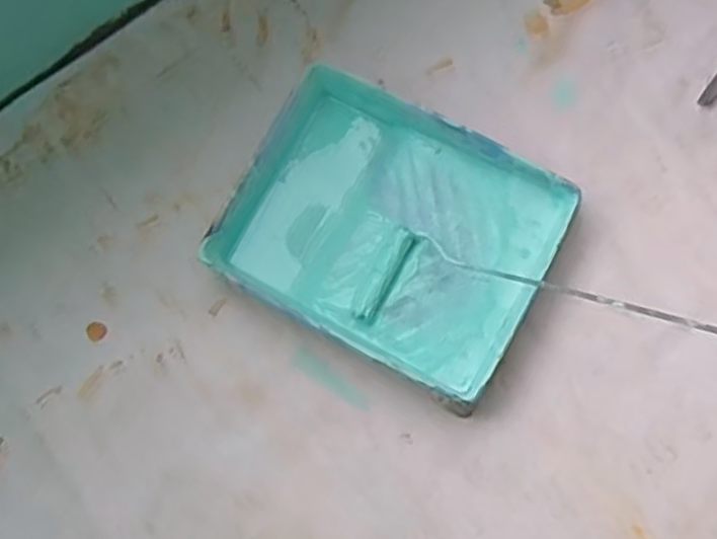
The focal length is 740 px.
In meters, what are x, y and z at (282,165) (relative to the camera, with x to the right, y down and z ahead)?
(-0.086, -0.117, 0.836)

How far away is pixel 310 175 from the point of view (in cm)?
84.5

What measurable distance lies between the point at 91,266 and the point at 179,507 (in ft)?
0.957

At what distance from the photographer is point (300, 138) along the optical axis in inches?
33.15

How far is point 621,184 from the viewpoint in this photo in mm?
851

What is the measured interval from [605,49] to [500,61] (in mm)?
119

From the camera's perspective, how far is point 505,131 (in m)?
0.869

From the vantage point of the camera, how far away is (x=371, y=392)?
830mm

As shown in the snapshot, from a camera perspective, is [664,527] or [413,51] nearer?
[664,527]

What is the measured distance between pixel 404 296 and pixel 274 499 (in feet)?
0.866

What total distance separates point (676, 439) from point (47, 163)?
78.0cm

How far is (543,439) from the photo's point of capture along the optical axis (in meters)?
0.798

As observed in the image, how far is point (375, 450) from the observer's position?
815 mm

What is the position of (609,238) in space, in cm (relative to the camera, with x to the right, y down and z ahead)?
(27.7, -3.4, 82.2)

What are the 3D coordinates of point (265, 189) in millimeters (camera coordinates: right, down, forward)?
(-104, -89, 833)

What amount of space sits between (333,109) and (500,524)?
1.612ft

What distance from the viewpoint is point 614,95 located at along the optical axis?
2.785ft

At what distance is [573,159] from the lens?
33.76 inches

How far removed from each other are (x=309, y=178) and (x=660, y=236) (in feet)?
1.311

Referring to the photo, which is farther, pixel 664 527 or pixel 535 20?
pixel 535 20

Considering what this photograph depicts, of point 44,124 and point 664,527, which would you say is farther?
point 44,124
